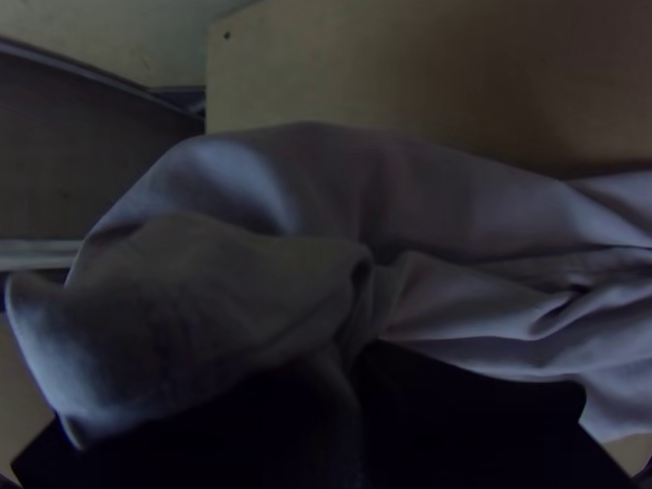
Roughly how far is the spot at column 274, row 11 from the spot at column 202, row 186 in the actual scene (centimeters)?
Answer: approx 25 cm
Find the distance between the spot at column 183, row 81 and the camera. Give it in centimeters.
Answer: The depth is 38 cm.
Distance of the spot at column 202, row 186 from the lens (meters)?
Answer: Roughly 0.09 m.
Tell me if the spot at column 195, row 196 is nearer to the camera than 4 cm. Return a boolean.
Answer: false
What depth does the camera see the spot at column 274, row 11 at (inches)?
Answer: 10 in, roughly.
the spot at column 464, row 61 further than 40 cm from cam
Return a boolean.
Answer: false
